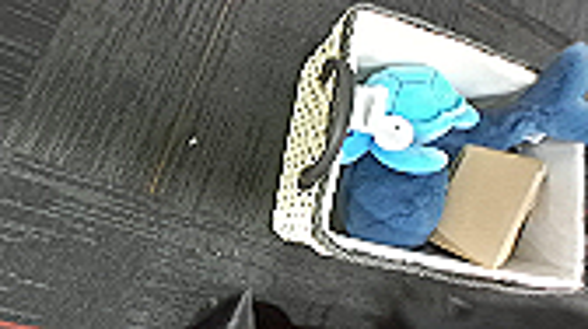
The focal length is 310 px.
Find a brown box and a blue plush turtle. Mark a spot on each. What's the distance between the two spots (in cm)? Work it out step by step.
Brown box: pixel (484, 204), depth: about 38.0 cm
Blue plush turtle: pixel (404, 113), depth: about 39.9 cm
Difference in the image plane: about 14.6 cm
Depth difference = 39.9 - 38.0 = 1.9 cm
Straight-line distance = sqrt(difference in the image plane^2 + depth difference^2) = sqrt(14.6^2 + 1.9^2) = 14.7 cm
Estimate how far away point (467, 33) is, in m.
0.64
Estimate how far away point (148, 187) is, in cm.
43.7
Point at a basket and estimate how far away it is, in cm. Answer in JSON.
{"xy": [302, 141], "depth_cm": 43.0}
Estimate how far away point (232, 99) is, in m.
0.48
